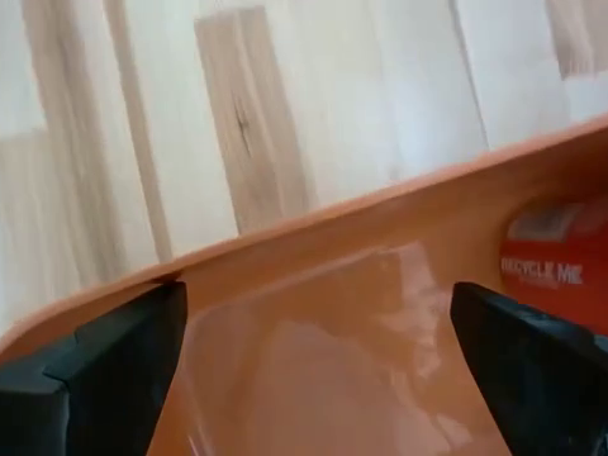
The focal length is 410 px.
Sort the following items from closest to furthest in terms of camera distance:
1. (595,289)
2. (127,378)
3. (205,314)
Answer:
(127,378) → (595,289) → (205,314)

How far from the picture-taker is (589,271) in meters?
0.15

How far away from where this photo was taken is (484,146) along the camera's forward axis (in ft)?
0.71

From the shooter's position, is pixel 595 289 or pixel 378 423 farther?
pixel 378 423

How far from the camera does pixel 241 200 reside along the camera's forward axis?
0.704 ft

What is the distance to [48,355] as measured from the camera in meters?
0.06

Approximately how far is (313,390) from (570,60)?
0.21m

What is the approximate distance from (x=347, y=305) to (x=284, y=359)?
43 mm

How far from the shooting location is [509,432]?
0.283 ft

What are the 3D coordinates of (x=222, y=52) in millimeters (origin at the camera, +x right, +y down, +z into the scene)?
(-43, -92, 214)

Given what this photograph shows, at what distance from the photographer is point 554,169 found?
21.0cm

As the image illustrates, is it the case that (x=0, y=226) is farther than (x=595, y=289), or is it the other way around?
(x=0, y=226)

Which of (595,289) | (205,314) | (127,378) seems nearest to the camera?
(127,378)

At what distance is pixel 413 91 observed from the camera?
215mm

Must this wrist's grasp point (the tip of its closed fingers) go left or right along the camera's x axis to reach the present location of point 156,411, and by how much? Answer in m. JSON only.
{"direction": "left", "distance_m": 0.037}

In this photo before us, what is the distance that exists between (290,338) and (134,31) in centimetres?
18.2

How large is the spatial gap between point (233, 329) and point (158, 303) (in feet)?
0.43

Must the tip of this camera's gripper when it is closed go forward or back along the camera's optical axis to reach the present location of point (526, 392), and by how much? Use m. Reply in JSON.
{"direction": "back", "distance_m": 0.028}

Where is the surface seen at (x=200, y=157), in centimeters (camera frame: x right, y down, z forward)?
(-5.4, -3.7, 21.4)

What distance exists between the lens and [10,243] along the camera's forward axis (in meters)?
0.21

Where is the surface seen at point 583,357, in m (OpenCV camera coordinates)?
(0.045, 0.021, 0.069)

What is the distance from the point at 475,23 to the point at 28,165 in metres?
0.25

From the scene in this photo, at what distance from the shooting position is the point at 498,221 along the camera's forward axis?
213mm

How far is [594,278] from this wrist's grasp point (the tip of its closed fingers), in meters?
0.11

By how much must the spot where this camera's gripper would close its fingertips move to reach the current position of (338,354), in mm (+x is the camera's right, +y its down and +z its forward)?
(13, 46, 105)

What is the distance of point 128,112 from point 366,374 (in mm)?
186

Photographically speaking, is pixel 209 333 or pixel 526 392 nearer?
pixel 526 392
